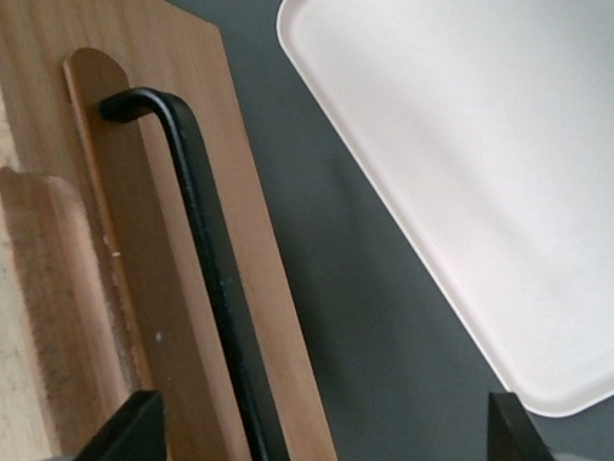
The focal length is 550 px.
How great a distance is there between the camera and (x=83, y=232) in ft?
0.595

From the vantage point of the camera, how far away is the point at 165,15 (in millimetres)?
249

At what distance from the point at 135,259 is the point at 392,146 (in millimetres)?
278

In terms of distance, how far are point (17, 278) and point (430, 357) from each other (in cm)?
33.0

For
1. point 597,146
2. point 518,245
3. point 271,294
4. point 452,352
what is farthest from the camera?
point 452,352

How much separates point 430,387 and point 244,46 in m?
0.323

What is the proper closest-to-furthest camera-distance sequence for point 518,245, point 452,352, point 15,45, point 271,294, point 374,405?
point 15,45 < point 271,294 < point 518,245 < point 452,352 < point 374,405

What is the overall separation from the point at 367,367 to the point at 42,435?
9.43 inches

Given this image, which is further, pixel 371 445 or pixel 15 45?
pixel 371 445

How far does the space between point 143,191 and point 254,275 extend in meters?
0.076

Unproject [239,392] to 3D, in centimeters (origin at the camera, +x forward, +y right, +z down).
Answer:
(17.6, -2.1, 5.1)

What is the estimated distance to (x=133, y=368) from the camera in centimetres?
18.1

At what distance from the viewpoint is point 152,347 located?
0.184 meters

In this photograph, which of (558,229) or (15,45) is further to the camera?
(558,229)

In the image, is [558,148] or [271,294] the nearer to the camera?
[271,294]

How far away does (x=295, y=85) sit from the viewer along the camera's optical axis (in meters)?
0.458

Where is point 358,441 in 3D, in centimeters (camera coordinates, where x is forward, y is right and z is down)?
(46.2, 4.4, 17.6)

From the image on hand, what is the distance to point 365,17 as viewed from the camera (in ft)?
1.393

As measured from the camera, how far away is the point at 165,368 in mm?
187

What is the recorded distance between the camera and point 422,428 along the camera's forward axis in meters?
0.436

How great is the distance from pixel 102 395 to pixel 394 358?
300mm

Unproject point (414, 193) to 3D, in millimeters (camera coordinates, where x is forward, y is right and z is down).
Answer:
(421, 83, -28)

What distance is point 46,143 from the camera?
174mm
